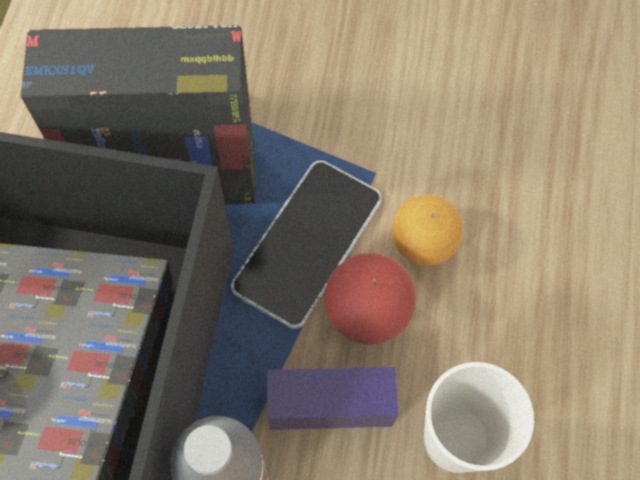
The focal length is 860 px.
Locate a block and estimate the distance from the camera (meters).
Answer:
(332, 398), 0.709 meters

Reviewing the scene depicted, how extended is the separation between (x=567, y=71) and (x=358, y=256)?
0.329 meters

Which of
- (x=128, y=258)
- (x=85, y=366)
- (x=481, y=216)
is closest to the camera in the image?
(x=85, y=366)

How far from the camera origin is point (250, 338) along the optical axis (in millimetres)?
781

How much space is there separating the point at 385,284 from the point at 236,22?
0.357m

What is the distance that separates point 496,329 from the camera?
78.9 cm

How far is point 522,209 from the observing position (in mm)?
836

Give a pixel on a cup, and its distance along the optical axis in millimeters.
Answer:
(477,419), 753 millimeters

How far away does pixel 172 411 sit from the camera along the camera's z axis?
63.9 cm

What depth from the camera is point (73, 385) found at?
643 millimetres

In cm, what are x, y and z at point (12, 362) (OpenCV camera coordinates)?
(-23.4, 9.3, 65.7)

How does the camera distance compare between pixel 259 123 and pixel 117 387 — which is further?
pixel 259 123

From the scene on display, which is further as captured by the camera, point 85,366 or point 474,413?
point 474,413

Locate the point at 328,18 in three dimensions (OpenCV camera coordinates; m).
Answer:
(0.009, -0.235, 0.917)

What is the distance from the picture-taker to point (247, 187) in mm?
797

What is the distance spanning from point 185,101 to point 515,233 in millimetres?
350

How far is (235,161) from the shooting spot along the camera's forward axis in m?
0.749

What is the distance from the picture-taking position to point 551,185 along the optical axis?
846 mm

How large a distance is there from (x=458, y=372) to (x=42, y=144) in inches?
14.39
